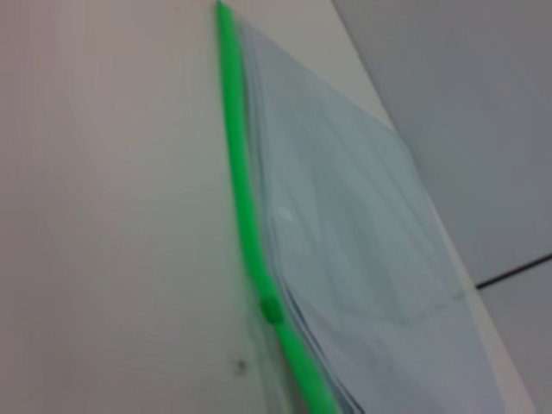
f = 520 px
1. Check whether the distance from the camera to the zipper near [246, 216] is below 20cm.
no
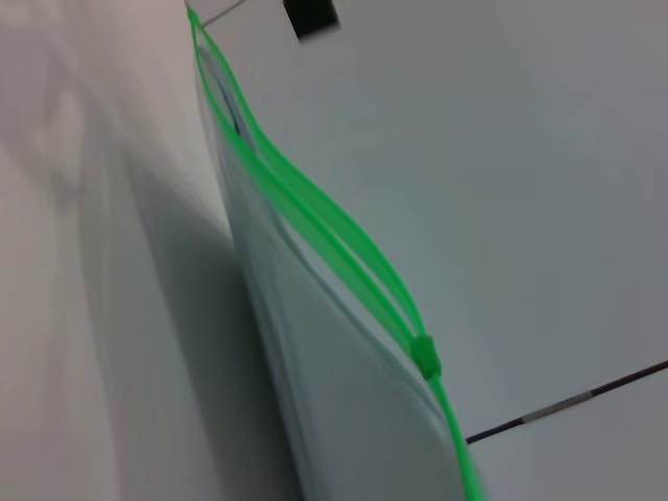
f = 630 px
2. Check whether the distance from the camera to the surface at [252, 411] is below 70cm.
yes
